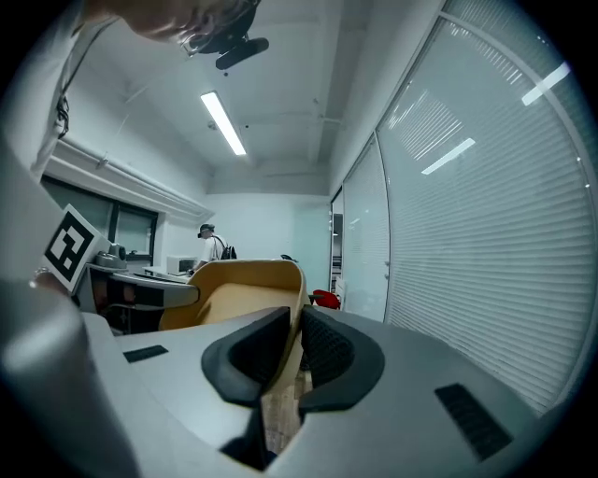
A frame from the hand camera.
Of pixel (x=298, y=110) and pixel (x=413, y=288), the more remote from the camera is pixel (x=298, y=110).
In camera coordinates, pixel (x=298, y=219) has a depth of 3.07 m.
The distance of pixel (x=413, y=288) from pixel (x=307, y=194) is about 2.83 m.
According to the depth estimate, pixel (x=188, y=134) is 2.03 m from the camera.
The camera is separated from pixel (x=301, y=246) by 3.00 m.
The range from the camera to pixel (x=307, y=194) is 3.15 m.
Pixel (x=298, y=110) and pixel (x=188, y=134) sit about 2.19 m from each other.
